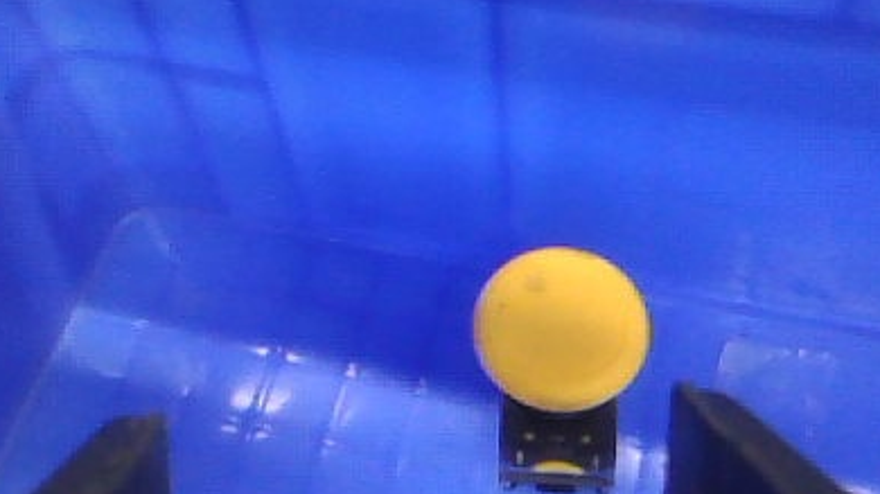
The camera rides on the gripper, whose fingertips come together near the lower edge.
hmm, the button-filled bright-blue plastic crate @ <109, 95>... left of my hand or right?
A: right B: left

B

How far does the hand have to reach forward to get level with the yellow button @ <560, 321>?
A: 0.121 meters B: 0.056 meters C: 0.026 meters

A

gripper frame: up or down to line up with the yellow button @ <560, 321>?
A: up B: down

B

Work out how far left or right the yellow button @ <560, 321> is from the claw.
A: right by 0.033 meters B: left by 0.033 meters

A

